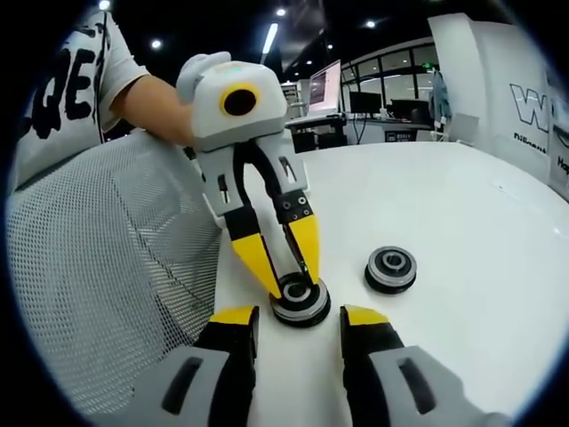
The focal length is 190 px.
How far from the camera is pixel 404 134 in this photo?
5.519ft

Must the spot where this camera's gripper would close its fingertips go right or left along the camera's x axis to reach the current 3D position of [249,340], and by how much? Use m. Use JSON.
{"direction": "left", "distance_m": 0.025}

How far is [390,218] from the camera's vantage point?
218mm

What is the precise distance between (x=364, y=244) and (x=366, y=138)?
2.177 meters

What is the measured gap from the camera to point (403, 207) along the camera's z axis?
23.5 centimetres

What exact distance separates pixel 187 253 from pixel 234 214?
9.5cm

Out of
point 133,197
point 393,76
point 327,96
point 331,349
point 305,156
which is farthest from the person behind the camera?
point 393,76

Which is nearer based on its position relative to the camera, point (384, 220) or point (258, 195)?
point (384, 220)

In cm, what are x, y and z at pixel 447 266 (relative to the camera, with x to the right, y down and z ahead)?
(15.1, 4.6, 13.3)

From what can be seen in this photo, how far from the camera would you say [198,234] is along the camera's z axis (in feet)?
0.701

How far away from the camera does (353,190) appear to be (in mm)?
300

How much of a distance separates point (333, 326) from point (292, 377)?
4.8 centimetres

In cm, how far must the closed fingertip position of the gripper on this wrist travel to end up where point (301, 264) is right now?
3.0

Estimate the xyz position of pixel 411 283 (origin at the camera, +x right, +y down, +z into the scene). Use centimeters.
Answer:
(9.4, 5.0, 12.1)

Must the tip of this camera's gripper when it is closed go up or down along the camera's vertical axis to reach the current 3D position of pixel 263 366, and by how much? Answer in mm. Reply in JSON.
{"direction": "down", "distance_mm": 35}

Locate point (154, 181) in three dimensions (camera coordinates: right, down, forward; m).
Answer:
(-0.164, -0.046, 0.179)

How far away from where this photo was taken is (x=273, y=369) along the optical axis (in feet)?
0.306

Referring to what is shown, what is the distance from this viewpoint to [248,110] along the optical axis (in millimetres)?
115

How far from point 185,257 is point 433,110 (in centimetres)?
262.1

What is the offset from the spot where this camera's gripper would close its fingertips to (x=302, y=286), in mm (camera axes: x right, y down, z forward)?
(4, -13, 5)

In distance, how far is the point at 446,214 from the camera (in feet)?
0.660

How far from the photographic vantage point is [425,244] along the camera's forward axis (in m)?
0.166

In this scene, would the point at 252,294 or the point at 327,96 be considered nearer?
the point at 252,294

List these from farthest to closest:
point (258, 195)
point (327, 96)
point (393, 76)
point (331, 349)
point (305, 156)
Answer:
point (393, 76)
point (327, 96)
point (305, 156)
point (258, 195)
point (331, 349)

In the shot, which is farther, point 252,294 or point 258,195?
point 258,195

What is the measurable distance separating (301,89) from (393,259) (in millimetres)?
5371

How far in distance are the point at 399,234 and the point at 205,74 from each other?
0.238 m
